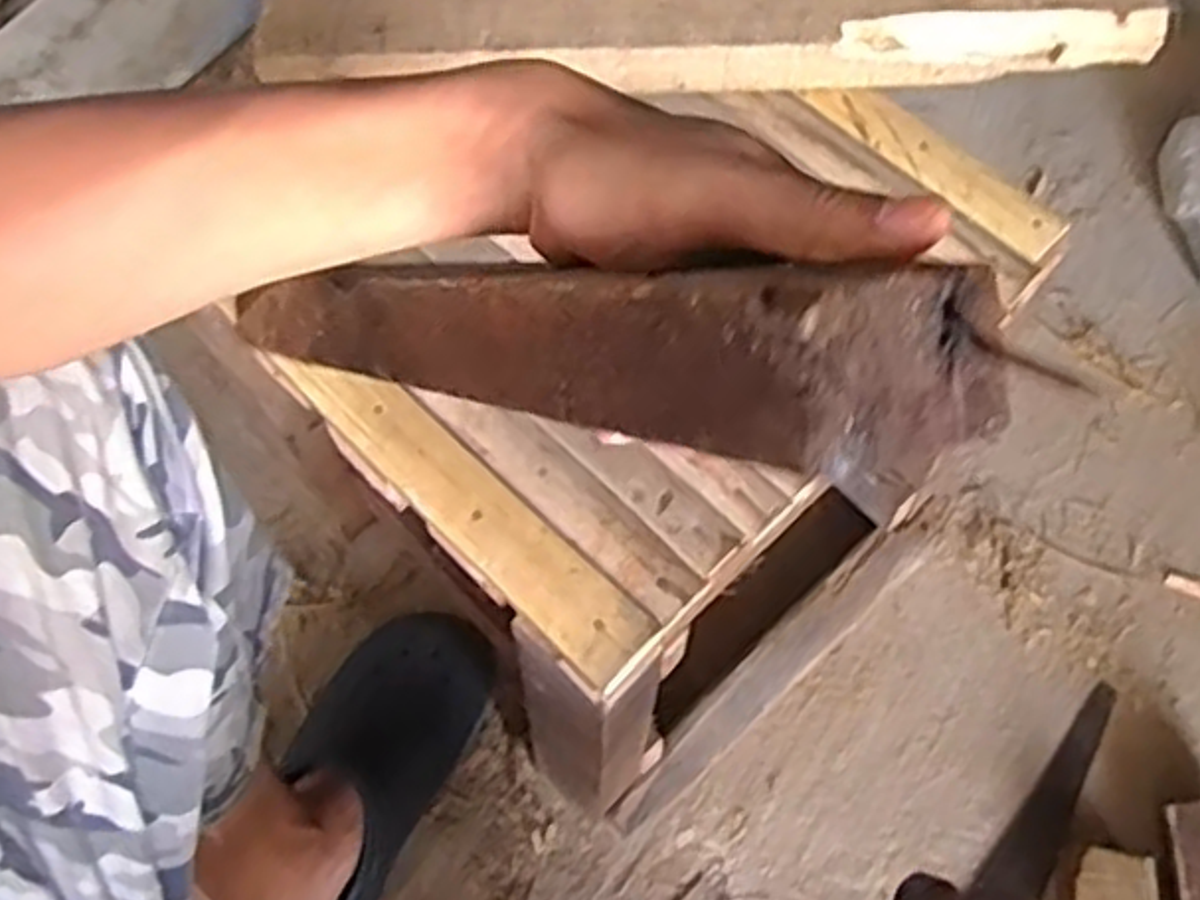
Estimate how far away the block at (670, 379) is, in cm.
34.4
